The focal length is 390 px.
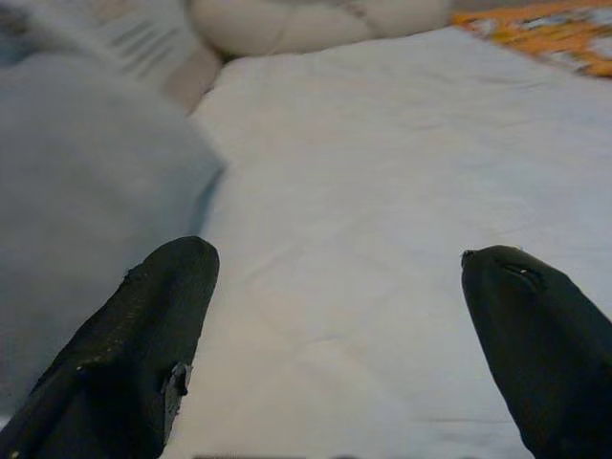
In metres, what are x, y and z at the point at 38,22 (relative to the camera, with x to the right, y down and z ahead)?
(-0.321, -0.251, 0.472)

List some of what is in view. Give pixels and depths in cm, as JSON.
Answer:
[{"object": "grey pillow", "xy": [77, 191], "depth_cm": 29.1}]

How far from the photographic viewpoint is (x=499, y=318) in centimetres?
8.2

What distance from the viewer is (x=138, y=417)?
0.06 metres

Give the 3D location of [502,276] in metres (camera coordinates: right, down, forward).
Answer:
(0.041, 0.010, 0.082)

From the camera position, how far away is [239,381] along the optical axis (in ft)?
1.00

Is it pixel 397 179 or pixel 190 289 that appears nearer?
pixel 190 289

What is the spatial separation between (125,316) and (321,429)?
24.8 centimetres

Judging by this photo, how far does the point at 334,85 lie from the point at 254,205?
460 mm

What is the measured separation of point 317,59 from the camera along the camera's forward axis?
97.8 centimetres

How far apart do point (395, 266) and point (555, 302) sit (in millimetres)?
321

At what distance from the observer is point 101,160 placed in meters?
0.33

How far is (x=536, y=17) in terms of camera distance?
1038 mm

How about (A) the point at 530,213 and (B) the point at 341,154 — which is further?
(B) the point at 341,154

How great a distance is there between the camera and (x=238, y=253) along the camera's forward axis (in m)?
0.42

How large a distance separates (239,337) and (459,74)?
0.74 metres

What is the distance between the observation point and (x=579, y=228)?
1.302 feet
